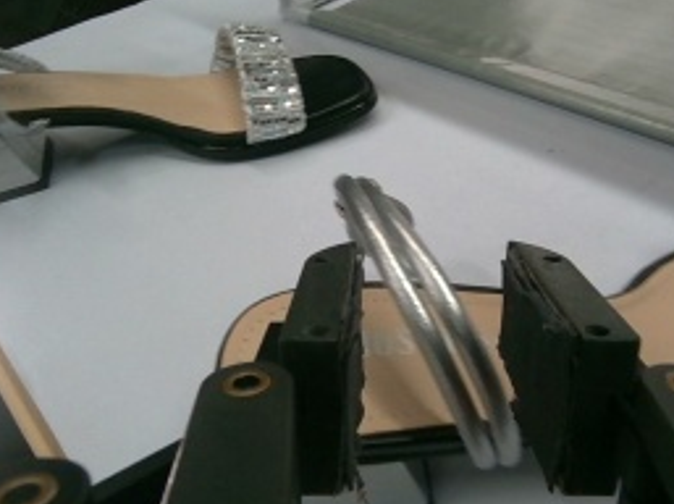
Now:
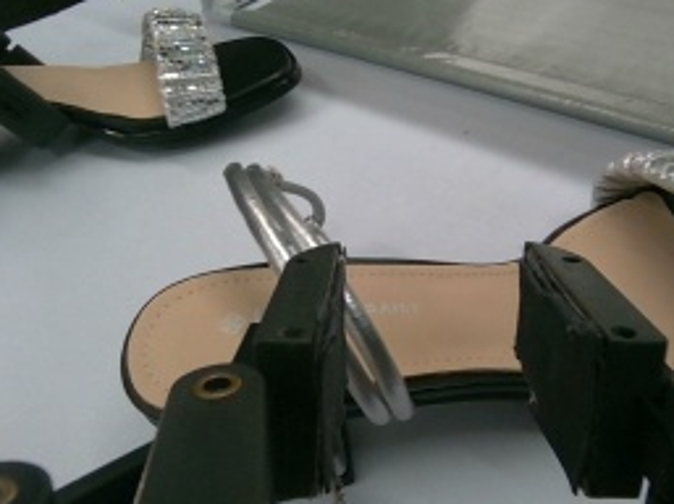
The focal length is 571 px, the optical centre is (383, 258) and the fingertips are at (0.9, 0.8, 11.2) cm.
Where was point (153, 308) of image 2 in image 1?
[246, 322]
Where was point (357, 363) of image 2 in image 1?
[468, 397]
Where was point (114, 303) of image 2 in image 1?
[192, 303]
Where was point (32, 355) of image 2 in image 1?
[110, 350]
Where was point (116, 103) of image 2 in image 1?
[195, 116]
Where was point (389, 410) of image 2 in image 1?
[496, 454]
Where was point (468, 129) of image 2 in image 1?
[552, 148]
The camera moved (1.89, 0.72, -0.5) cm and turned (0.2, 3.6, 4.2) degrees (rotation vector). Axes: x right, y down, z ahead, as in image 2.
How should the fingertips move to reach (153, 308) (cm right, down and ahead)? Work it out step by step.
Match in image 1: (246, 322)
Lens distortion: small
Corrected for the turn = (246, 322) rotated by (-0.2, -3.6, -4.2) degrees = (213, 336)
Shift in x = 213 − 153 = 60 px
Pixels from centre = 213 − 383 = -170 px
Depth = (focal length × move right − pixels from centre × move ahead) / shift = (571 × 1.89 − (-170) × (-0.5)) / 60 = (1079.19 − 85) / 60 = 994.19 / 60 = 16.6 cm
Right of the camera = (x − centre x) × depth / focal length = (153 − 383) × 16.6 / 571 = -6.7 cm
Down from the camera = (y − centre y) × depth / focal length = (308 − 258) × 16.6 / 571 = 1.5 cm
Offset = (right, down, depth) − fingertips = (-6.7, 1.5, 16.6) − (0.9, 0.8, 11.2) = (-7.6, 0.7, 5.4) cm
Between the fingers? no
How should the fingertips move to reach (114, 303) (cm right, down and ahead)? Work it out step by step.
Match in image 1: (192, 303)
Lens distortion: small
Corrected for the turn = (192, 303) rotated by (-0.2, -3.6, -4.2) degrees = (155, 322)
Shift in x = 155 − 114 = 41 px
Pixels from centre = 155 − 383 = -228 px
Depth = (focal length × move right − pixels from centre × move ahead) / shift = (571 × 1.89 − (-228) × (-0.5)) / 41 = (1079.19 − 114) / 41 = 965.19 / 41 = 23.5 cm
Right of the camera = (x − centre x) × depth / focal length = (114 − 383) × 23.5 / 571 = -11.1 cm
Down from the camera = (y − centre y) × depth / focal length = (303 − 258) × 23.5 / 571 = 1.9 cm
Offset = (right, down, depth) − fingertips = (-11.1, 1.9, 23.5) − (0.9, 0.8, 11.2) = (-12.0, 1.1, 12.3) cm
Between the fingers? no
